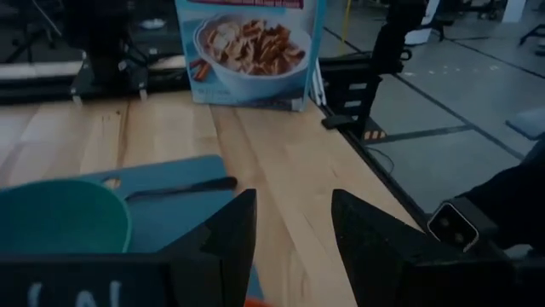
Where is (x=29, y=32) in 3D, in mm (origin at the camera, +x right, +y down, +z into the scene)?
(-2779, -1395, 3100)

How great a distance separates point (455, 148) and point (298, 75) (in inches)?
74.47

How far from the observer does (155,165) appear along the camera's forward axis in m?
0.371

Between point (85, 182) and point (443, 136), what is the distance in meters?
2.278

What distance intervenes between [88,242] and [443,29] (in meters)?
4.909

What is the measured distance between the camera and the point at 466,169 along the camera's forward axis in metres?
1.738

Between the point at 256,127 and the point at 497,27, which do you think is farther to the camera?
the point at 497,27

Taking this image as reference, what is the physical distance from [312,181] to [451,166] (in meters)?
1.753

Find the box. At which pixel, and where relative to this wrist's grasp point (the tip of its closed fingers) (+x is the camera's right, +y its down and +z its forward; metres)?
[250,51], offset (-0.048, -0.186, 0.331)

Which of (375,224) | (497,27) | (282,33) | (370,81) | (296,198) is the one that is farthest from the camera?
(497,27)

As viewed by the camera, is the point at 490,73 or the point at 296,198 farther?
the point at 490,73

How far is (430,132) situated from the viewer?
2039 mm

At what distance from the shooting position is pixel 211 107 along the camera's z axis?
1.647 feet

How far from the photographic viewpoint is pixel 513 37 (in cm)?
387.6

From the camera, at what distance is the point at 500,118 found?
224.9 cm

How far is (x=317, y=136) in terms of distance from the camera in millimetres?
451

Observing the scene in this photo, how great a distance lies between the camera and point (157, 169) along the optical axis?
36.5cm

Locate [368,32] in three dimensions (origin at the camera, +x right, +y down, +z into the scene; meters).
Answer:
(1.323, -1.730, 3.856)
